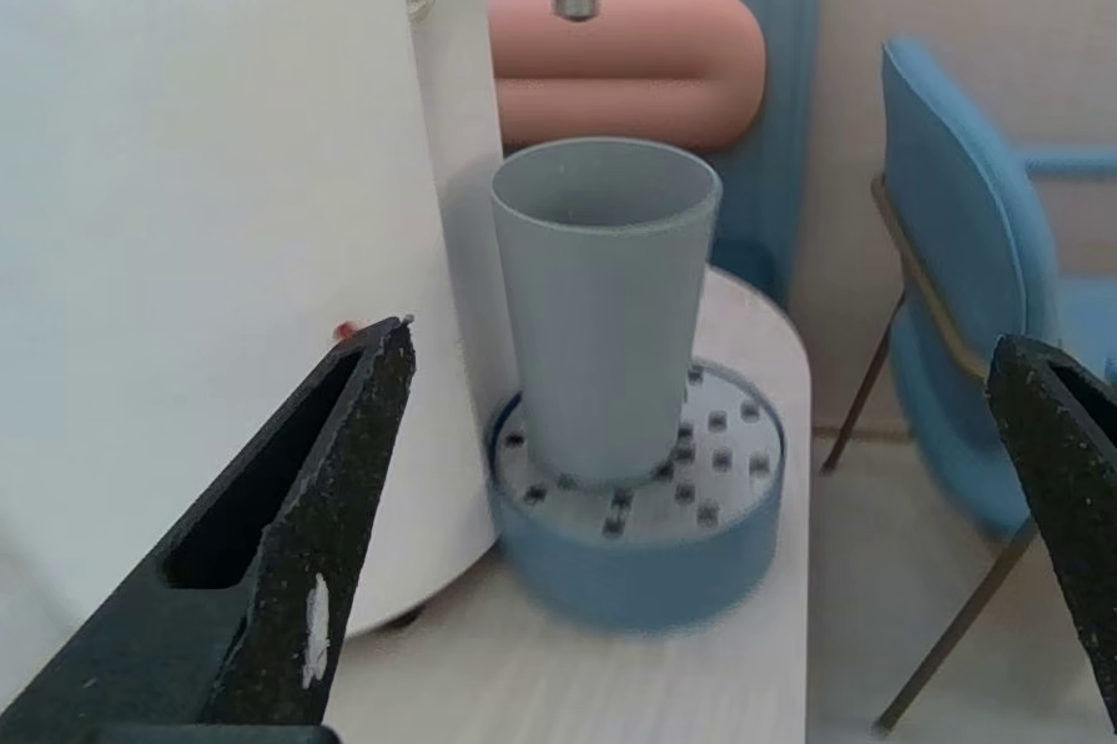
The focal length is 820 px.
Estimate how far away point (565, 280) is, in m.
0.268
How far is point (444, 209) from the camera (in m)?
0.283
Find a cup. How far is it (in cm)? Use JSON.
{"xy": [605, 201], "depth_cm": 32.0}
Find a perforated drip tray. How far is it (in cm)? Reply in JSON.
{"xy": [639, 553], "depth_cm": 30.0}
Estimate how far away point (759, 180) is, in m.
1.216
